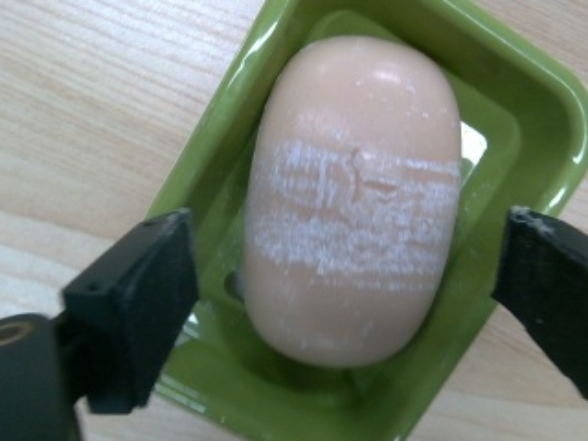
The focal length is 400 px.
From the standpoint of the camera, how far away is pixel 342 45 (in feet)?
0.285

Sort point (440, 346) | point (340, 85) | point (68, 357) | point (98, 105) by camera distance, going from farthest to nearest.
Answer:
1. point (98, 105)
2. point (440, 346)
3. point (340, 85)
4. point (68, 357)

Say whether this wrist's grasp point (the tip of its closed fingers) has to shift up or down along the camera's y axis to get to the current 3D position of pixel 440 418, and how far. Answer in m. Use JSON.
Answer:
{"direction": "down", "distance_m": 0.069}

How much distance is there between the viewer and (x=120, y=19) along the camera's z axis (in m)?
0.129

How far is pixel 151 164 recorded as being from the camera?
135 millimetres

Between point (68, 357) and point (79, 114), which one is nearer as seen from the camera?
point (68, 357)

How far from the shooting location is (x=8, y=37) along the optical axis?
132 mm

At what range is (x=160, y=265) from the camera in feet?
0.247

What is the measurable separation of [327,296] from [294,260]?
0.014 metres

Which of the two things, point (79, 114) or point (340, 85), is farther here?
point (79, 114)

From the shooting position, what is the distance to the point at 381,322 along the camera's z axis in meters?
0.100

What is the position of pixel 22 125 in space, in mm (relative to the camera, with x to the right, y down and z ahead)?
(-87, -31, 136)

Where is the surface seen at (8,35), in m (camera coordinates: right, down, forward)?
(-0.089, -0.058, 0.132)

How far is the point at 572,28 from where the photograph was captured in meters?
0.129

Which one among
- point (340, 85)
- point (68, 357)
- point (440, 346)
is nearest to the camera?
point (68, 357)

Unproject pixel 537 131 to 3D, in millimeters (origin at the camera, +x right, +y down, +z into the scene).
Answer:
(74, -27, 115)

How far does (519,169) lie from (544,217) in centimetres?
4.5

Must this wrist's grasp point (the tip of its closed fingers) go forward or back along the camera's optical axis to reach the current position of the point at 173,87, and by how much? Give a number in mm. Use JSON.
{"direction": "forward", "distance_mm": 19}

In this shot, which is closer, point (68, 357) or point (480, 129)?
point (68, 357)

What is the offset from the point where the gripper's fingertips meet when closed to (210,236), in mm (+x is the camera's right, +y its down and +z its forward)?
(-42, -2, 7)

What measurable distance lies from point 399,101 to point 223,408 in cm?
9.2

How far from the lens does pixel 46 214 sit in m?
0.139

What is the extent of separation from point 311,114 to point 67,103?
0.093 meters

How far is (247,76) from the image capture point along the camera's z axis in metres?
0.094

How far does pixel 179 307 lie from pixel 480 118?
0.348 feet

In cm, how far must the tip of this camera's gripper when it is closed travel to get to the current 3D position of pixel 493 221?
4.4
